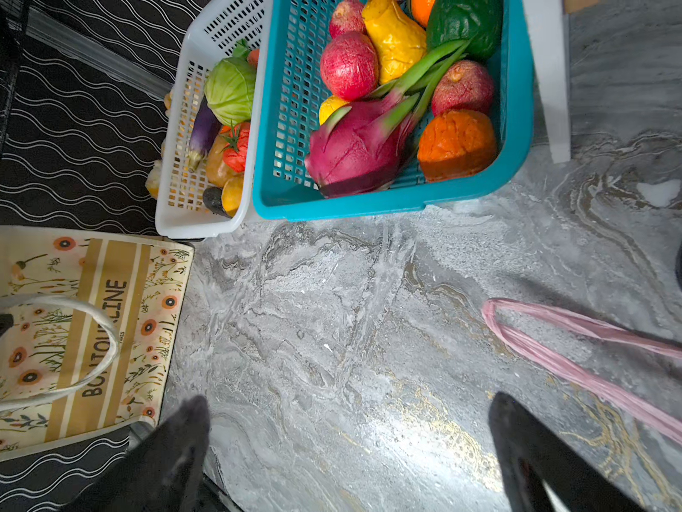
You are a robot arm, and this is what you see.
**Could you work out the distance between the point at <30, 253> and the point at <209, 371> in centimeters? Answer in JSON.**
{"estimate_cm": 31.6}

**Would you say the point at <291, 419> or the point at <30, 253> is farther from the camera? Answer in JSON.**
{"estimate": "point at <30, 253>"}

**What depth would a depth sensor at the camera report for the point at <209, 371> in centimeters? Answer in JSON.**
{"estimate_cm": 52.3}

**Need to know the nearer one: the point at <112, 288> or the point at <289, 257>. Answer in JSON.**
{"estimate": "point at <289, 257>"}

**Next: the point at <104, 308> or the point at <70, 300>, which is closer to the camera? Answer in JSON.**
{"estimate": "point at <70, 300>"}

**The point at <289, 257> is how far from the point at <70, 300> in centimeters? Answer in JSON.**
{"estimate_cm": 35.3}

